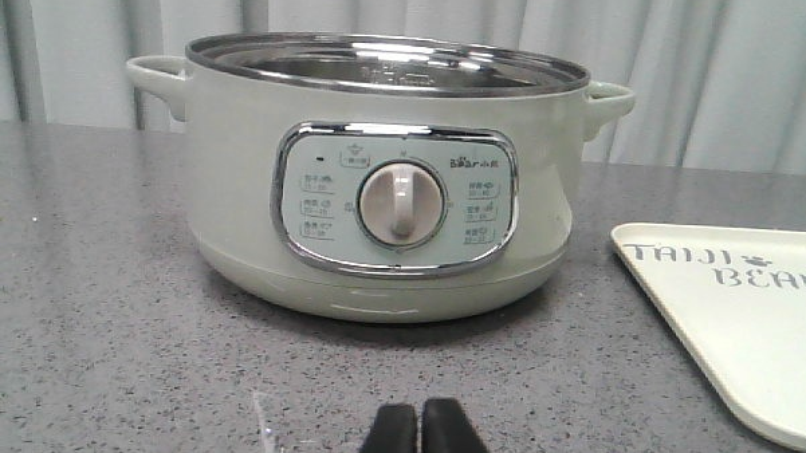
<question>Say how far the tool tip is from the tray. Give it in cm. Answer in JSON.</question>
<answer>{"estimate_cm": 38.3}</answer>
